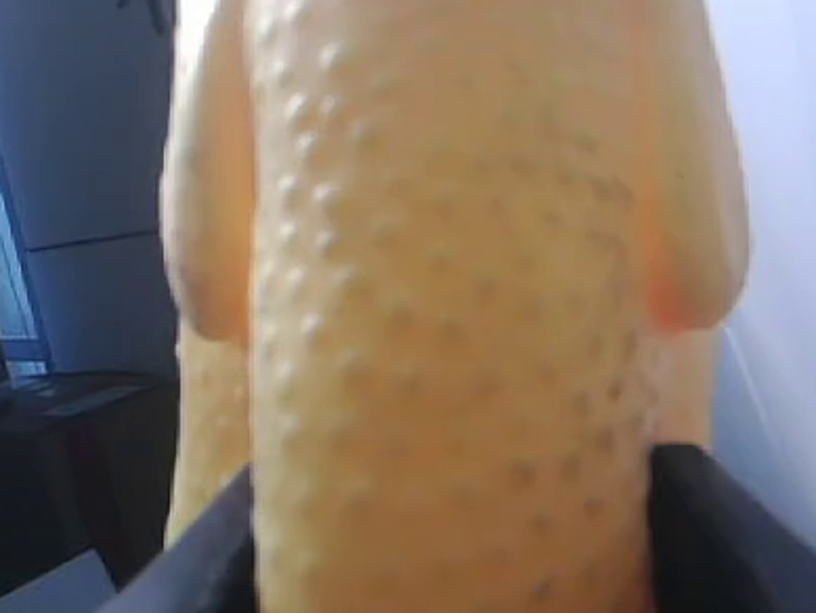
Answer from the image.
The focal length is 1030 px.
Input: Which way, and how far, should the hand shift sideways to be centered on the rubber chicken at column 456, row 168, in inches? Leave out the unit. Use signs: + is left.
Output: 0.1
